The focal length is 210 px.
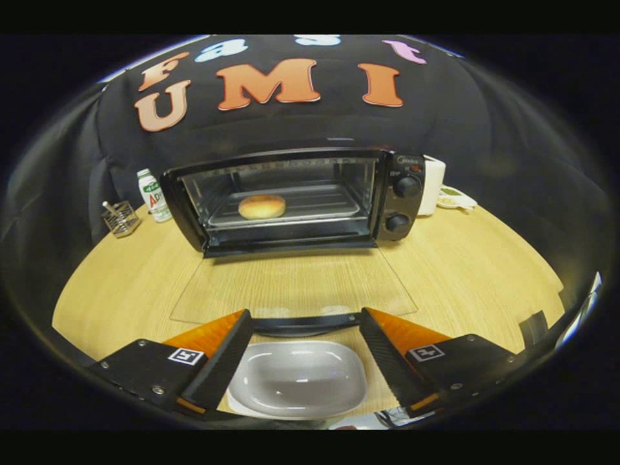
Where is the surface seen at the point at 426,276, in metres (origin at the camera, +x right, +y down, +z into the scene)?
(0.180, 0.075, 0.284)

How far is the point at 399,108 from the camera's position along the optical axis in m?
0.668

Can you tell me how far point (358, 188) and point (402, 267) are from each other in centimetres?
17.0

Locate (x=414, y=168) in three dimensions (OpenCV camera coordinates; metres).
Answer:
(0.142, -0.102, 0.251)

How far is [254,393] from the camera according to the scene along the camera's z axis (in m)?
0.149

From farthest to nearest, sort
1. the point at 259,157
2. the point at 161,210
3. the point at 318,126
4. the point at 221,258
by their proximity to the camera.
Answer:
the point at 318,126 → the point at 161,210 → the point at 221,258 → the point at 259,157

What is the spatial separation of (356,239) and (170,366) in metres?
0.312

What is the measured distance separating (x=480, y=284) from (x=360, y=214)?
247 millimetres

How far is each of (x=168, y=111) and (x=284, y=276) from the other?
975 mm

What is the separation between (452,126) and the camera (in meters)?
0.682

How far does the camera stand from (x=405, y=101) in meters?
0.640

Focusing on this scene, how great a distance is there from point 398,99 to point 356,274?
0.837m

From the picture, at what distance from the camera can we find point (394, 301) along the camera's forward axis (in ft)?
0.822

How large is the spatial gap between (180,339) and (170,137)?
1022mm

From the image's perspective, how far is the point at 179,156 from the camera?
0.788 m

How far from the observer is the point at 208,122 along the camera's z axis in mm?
700

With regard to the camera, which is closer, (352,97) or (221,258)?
(221,258)

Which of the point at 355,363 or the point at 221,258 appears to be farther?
the point at 221,258

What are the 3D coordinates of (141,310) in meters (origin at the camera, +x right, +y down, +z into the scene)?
(-0.278, 0.143, 0.240)

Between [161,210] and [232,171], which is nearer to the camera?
[232,171]

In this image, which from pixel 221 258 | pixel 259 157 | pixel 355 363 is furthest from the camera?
pixel 221 258

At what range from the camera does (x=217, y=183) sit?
375 mm

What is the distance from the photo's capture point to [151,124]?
2.103 ft
